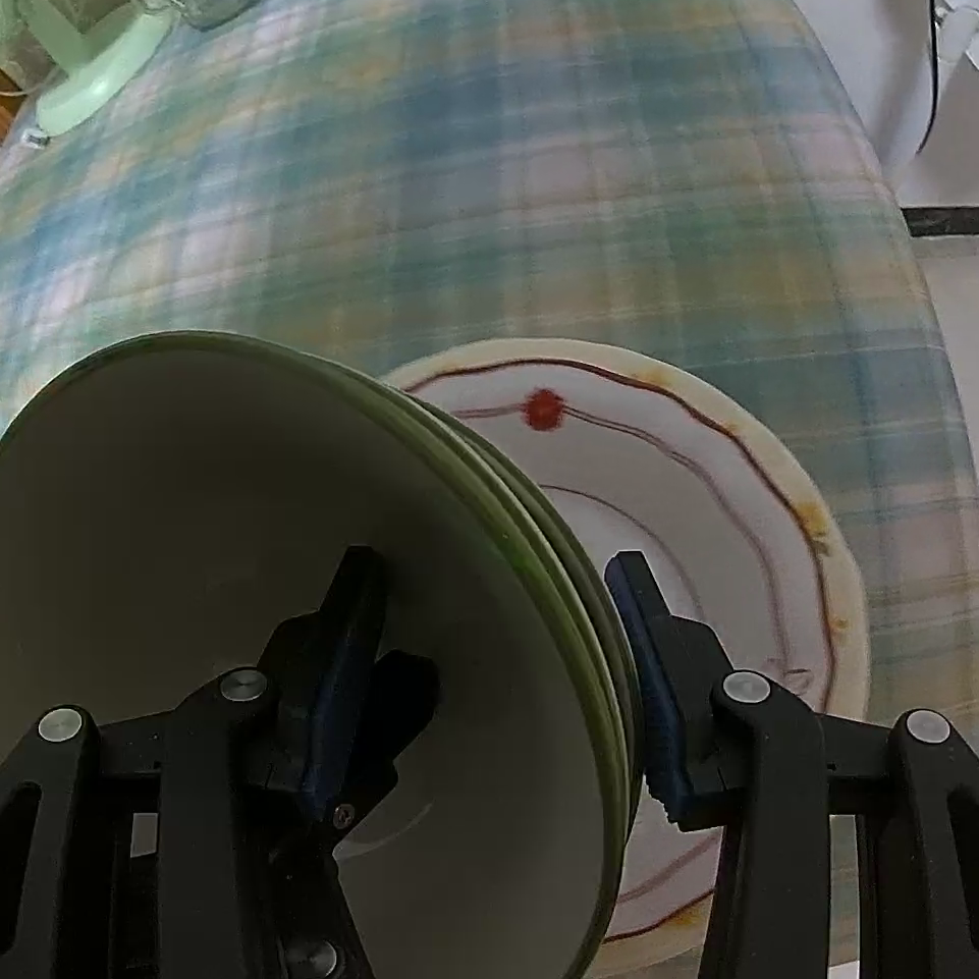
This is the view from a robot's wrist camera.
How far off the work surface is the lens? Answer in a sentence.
The lens's height over the work surface is 8.7 in.
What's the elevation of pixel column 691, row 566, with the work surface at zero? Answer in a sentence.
Measured up from the work surface, pixel column 691, row 566 is at 1.3 in.
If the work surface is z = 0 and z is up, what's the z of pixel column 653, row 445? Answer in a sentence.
Pixel column 653, row 445 is 1.9 in above the work surface.
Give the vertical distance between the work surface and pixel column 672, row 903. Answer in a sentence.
Pixel column 672, row 903 is 1.9 in above the work surface.
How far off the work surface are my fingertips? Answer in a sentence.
The tool tip's height over the work surface is 3.5 in.
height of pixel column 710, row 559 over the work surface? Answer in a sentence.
Relative to the work surface, the height of pixel column 710, row 559 is 1.5 in.
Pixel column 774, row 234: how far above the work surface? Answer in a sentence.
Relative to the work surface, the height of pixel column 774, row 234 is 0.0 in.
